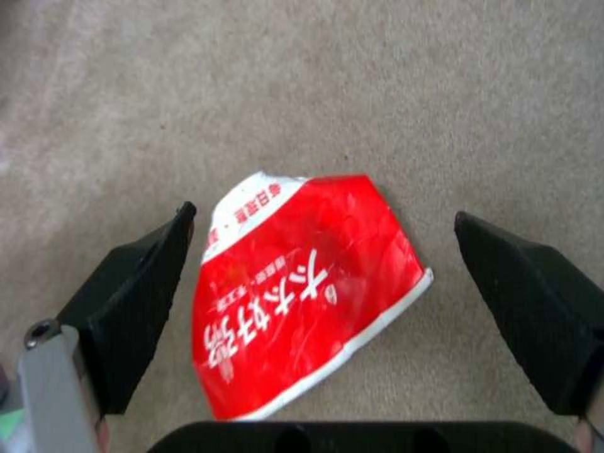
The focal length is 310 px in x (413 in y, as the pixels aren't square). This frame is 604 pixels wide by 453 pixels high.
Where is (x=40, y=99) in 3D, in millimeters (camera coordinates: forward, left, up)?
(359, 310, 114)

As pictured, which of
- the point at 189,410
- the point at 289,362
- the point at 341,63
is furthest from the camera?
the point at 341,63

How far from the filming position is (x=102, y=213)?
27.9 cm

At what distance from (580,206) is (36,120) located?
1.661 feet

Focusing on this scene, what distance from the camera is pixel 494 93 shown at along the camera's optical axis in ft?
0.687

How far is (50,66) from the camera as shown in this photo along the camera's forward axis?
374 mm

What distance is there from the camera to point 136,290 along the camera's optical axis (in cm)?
8.1

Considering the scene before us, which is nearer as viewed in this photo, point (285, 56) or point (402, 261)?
point (402, 261)

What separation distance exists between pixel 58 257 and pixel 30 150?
0.421 ft

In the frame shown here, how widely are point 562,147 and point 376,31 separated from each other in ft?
0.482

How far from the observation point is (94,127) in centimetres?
31.7

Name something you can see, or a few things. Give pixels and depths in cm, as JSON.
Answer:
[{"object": "flattened red-and-white carton", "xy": [302, 296], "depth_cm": 17.4}]

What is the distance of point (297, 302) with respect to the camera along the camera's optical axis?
6.84 inches

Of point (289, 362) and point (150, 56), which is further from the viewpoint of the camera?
point (150, 56)

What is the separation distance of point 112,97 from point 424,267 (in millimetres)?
332

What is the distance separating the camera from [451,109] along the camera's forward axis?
215mm

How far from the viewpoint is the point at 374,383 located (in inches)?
7.09

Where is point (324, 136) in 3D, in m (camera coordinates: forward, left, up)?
(0.238, -0.018, 0.053)
